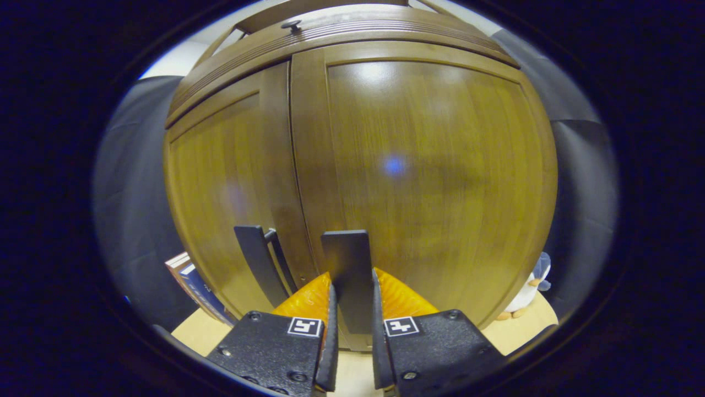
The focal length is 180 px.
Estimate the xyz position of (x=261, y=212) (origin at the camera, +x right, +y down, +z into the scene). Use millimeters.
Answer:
(-89, 11, 153)

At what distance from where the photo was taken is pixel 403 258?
15.2 cm

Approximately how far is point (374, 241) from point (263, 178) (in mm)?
116

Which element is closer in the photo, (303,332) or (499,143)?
(303,332)

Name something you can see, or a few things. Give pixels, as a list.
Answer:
- plush toy [529,295]

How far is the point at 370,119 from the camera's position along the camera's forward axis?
118 millimetres

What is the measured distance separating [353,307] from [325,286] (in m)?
0.035

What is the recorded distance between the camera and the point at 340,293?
0.117m

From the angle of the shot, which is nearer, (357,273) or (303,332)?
(303,332)

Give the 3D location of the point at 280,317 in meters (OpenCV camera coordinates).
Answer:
(-0.036, 0.064, 0.064)

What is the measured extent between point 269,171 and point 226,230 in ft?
0.355

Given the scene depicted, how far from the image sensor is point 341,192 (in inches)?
5.43

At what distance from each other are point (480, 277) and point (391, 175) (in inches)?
6.87

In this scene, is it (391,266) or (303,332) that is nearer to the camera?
(303,332)

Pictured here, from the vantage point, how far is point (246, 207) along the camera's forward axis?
0.154 metres

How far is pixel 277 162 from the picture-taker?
0.136 metres

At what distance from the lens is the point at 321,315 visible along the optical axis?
7.5 centimetres

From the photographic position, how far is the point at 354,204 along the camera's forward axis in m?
0.140
